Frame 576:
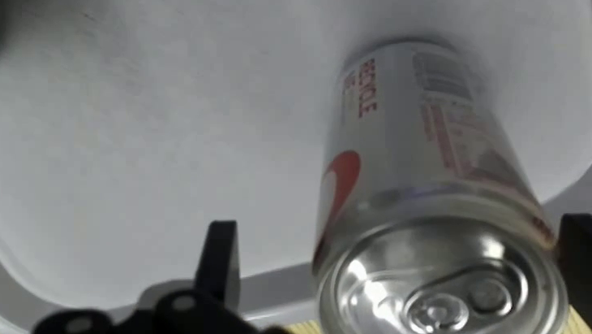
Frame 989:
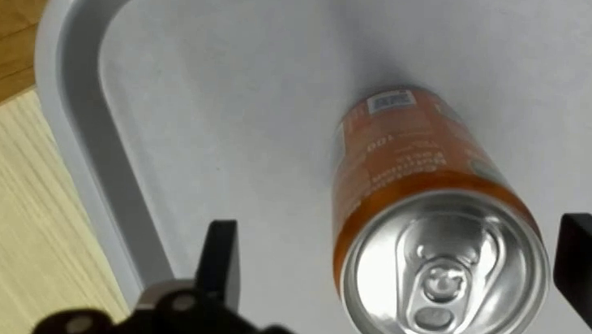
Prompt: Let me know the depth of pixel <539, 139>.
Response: 24.8 centimetres

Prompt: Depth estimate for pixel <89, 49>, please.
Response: 24.0 centimetres

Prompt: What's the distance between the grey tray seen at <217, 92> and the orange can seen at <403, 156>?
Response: 10.4 centimetres

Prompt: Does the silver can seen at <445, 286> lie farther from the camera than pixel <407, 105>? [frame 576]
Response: No

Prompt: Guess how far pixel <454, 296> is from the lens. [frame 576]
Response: 13.2 centimetres

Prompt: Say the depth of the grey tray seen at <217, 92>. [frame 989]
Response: 24.7 centimetres

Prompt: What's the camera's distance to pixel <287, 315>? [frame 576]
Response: 25.8 centimetres

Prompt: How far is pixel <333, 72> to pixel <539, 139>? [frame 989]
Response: 9.0 centimetres

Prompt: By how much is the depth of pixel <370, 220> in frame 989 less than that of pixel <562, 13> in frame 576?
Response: 4.6 centimetres

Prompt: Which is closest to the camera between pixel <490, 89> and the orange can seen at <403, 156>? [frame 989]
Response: The orange can seen at <403, 156>

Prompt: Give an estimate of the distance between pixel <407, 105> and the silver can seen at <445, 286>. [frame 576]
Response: 5.2 centimetres

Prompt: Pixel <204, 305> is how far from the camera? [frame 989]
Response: 11.0 centimetres

